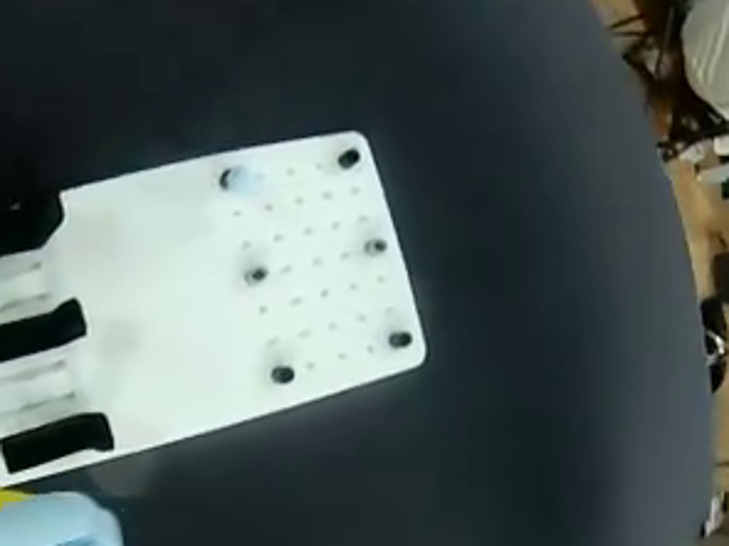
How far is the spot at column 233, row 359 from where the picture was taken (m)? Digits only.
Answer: 0.291
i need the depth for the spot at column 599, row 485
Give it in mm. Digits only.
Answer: 410
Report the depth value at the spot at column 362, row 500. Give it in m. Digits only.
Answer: 0.317
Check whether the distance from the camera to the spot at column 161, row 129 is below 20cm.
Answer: No
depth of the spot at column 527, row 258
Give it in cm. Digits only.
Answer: 40.1
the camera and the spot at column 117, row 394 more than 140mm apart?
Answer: Yes
